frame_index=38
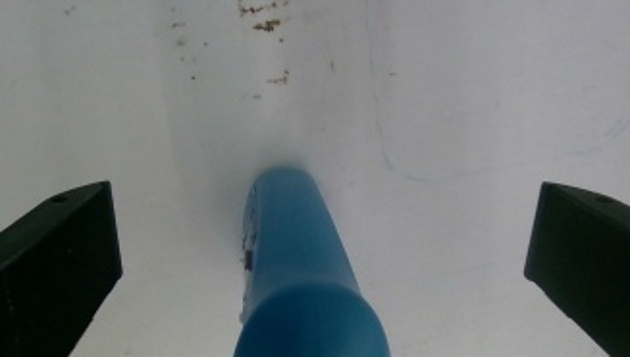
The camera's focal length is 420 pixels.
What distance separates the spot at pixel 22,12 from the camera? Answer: 0.232 m.
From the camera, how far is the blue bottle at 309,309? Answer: 0.127 m.
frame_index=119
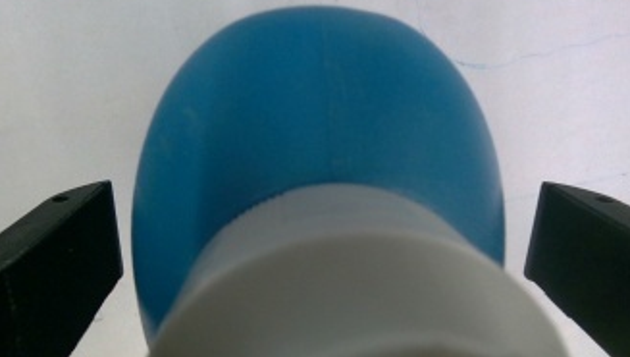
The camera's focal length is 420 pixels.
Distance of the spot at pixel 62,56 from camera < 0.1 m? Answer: No.
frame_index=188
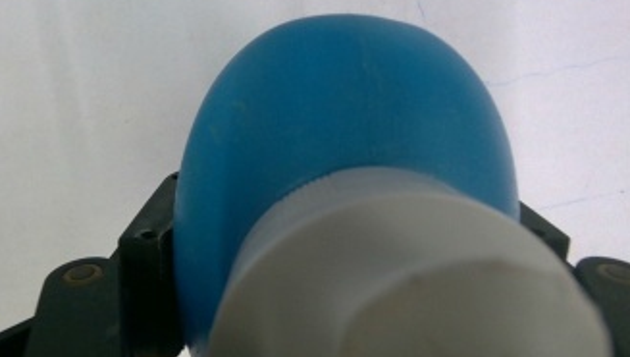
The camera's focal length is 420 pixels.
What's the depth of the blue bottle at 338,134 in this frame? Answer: 0.086 m.
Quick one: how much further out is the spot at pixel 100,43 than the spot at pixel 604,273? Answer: 0.111 m.
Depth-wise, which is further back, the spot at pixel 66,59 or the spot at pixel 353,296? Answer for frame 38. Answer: The spot at pixel 66,59.
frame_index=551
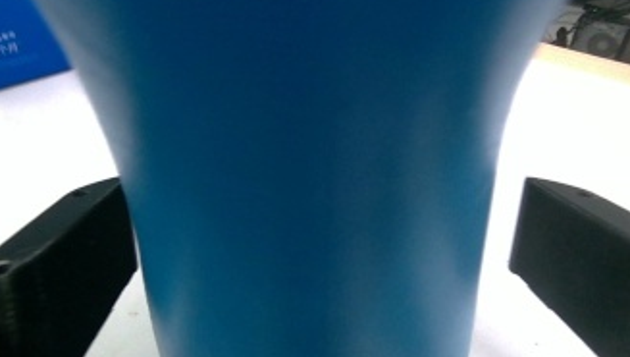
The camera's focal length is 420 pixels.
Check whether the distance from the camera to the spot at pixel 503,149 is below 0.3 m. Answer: Yes.
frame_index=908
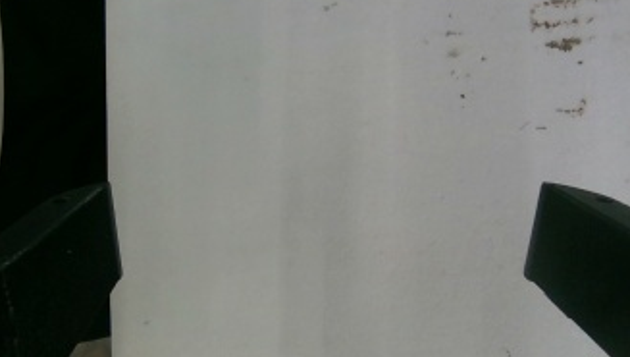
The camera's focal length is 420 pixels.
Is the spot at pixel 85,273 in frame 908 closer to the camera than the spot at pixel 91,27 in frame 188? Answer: Yes.
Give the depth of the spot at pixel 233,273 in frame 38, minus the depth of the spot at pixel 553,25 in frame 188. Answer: 0.074 m.
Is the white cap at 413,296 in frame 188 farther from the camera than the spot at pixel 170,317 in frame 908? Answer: No.
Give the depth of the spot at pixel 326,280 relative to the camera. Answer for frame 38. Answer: 0.135 m.
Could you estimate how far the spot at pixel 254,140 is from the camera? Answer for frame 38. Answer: 0.270 m.
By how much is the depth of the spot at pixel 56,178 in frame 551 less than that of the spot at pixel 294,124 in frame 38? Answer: 0.049 m.
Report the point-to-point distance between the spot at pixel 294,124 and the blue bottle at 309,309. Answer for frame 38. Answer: 0.162 m.
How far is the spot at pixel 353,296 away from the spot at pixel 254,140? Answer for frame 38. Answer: 0.159 m.
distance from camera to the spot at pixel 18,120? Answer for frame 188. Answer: 0.204 m.
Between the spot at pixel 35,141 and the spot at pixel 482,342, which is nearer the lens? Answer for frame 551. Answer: The spot at pixel 482,342.
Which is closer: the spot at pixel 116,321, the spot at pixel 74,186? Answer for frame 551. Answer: The spot at pixel 116,321.
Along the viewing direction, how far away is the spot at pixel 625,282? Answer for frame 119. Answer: 0.078 m.
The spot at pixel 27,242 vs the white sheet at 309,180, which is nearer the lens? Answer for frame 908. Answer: The spot at pixel 27,242.
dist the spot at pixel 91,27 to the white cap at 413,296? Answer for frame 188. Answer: 0.209 m.
